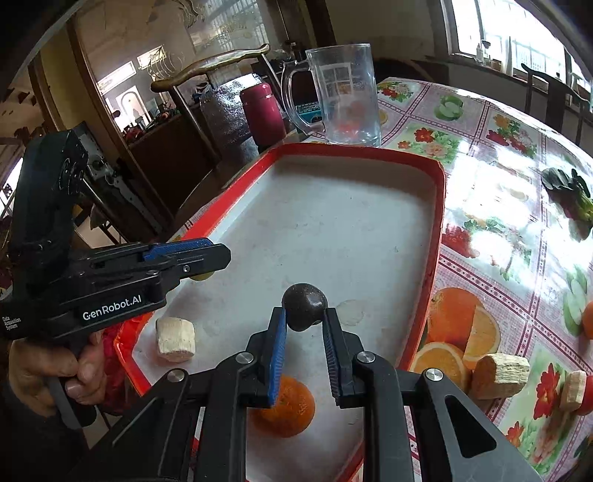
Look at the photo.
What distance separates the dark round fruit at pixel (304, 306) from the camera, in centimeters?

Approximately 12.1 cm.

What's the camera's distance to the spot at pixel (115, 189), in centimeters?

78.6 cm.

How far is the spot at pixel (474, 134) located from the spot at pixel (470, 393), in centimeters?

It comes to 34.8 cm.

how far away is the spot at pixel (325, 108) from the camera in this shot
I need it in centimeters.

Around 25.1 cm.

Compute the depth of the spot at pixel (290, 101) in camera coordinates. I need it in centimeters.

Depth: 24.5 cm.

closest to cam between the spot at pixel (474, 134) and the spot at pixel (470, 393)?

The spot at pixel (470, 393) is closest.

